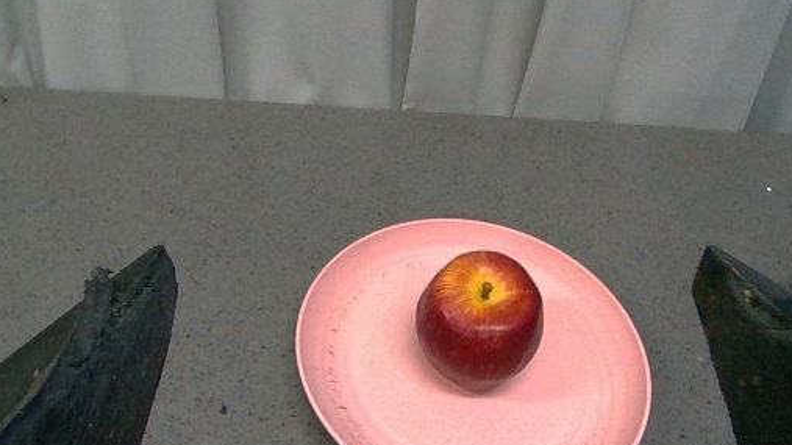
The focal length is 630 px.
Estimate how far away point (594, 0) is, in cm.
61.7
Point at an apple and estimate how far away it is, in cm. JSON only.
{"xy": [481, 311], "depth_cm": 37.0}
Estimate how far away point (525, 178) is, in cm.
61.3
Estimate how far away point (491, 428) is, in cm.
38.1
